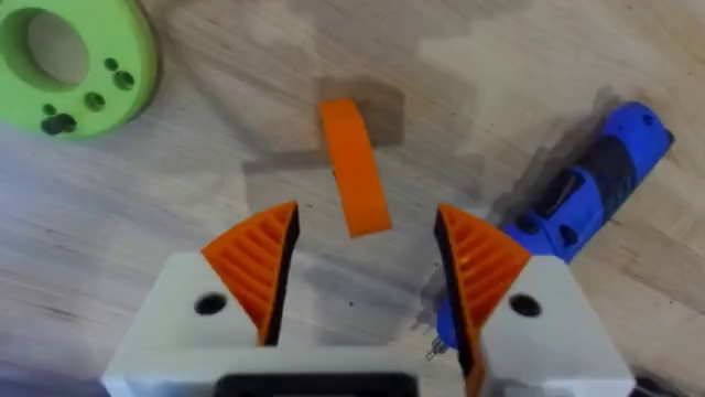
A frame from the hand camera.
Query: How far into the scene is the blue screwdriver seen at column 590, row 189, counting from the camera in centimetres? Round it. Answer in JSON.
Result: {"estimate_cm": 27}
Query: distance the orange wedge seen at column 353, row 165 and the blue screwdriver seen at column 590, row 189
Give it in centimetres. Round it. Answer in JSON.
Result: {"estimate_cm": 19}
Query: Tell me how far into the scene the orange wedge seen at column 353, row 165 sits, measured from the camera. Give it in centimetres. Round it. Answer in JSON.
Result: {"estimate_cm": 18}
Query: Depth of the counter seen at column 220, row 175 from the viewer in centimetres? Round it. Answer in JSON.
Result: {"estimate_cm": 25}
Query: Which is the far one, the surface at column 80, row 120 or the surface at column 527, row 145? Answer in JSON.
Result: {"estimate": "surface at column 527, row 145"}
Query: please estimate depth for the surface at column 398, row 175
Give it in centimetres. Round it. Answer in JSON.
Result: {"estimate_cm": 28}
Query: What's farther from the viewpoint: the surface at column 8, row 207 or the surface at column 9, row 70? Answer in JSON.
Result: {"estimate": "surface at column 8, row 207"}
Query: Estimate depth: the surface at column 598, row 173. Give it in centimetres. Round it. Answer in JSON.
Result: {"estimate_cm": 27}
